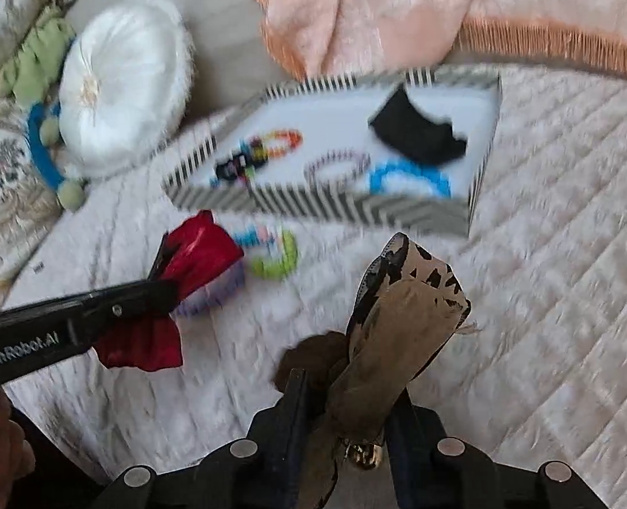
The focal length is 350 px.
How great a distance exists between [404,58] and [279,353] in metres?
0.454

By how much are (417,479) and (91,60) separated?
0.799m

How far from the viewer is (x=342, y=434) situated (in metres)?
0.097

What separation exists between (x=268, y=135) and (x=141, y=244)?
20.6cm

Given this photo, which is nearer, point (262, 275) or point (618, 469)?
point (618, 469)

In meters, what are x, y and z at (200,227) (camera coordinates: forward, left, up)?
(0.196, 0.065, 0.016)

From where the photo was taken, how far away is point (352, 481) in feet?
0.490

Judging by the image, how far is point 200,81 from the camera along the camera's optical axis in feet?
2.148

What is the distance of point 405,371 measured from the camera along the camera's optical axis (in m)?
0.093

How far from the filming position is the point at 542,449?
4.77 inches

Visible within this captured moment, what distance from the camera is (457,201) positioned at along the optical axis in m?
0.204

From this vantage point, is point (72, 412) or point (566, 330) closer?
point (566, 330)

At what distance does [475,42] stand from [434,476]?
526 mm

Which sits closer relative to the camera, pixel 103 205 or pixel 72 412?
pixel 72 412

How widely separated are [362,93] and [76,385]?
467 millimetres

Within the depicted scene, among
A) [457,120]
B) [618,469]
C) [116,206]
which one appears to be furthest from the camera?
[116,206]

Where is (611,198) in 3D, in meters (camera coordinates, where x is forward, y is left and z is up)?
(0.202, -0.229, 0.051)

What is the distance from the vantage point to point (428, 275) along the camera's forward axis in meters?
0.106

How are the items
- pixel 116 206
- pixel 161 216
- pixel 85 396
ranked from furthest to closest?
pixel 116 206 > pixel 161 216 > pixel 85 396

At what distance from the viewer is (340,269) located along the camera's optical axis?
246mm

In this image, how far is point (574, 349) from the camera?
0.146 m

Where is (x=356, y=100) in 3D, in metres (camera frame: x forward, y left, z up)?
(0.431, -0.053, 0.202)

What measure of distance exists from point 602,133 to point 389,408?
13.96 inches
